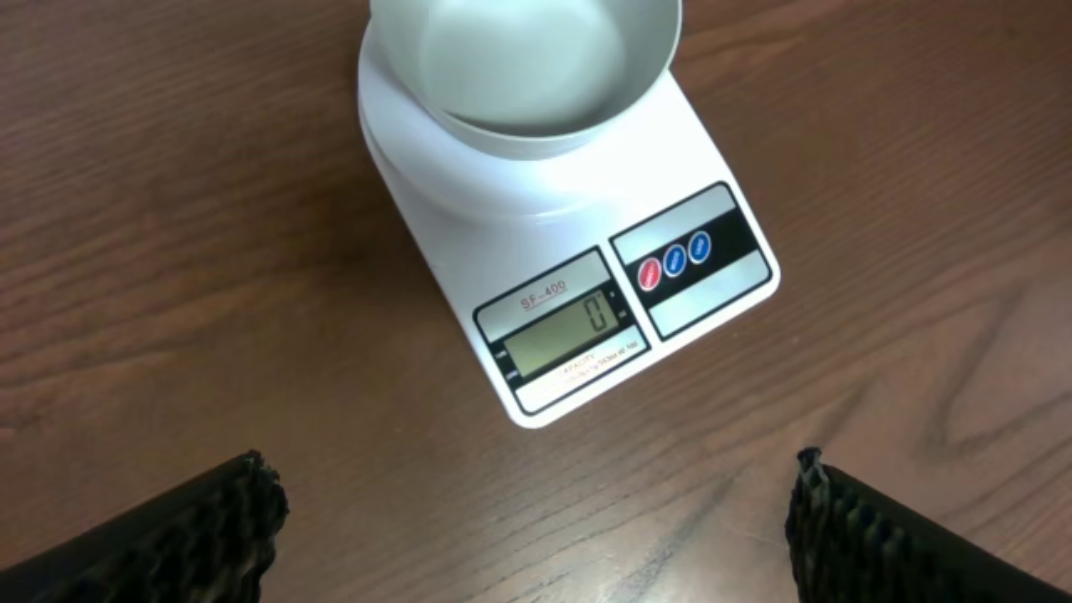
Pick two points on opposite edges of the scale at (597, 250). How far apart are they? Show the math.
Physical span ~ 15.2 cm
Edges: (419, 247), (690, 104)
Apparent span = sqrt((690 - 419)**2 + (247 - 104)**2) = 306 px
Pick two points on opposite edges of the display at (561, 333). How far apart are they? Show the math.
Physical span ~ 5.0 cm
Edges: (513, 358), (608, 309)
Apparent span = sqrt((608 - 513)**2 + (358 - 309)**2) = 107 px
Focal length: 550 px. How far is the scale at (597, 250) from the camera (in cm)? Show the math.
Depth = focal length * physical span / apparent span = 550 * 15.2 / 306 = 27.3 cm
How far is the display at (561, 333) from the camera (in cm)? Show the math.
Depth = focal length * physical span / apparent span = 550 * 5.0 / 107 = 25.7 cm
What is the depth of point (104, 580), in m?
0.061
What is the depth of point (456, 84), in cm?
24.4
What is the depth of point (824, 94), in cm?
30.7
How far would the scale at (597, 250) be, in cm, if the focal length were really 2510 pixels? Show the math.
Depth = focal length * physical span / apparent span = 2510 * 15.2 / 306 = 124.7 cm
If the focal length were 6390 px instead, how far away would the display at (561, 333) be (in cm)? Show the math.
Depth = focal length * physical span / apparent span = 6390 * 5.0 / 107 = 298.6 cm
